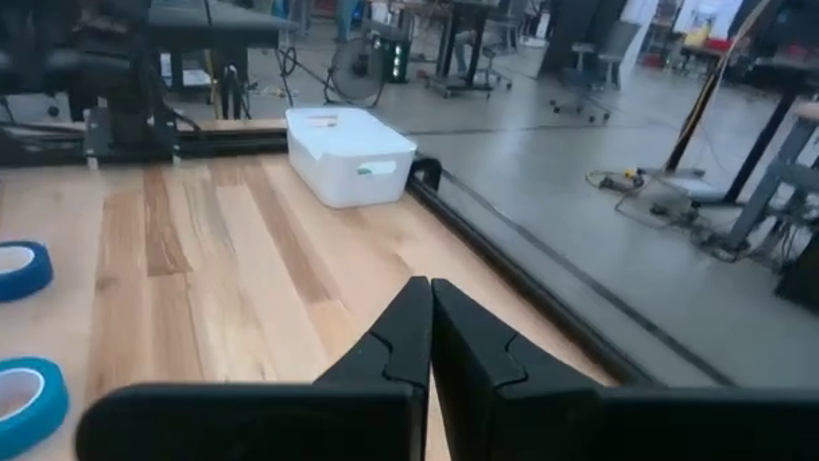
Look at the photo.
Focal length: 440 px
Q: Figure out whether the blue tape roll seen at (6,271) lies left or right of the hand.
A: left
Q: How deep is the blue tape roll seen at (6,271) relative to the fingertips, in the gripper's pointing direction? In mm, please. Roughly is fine.
A: 237 mm
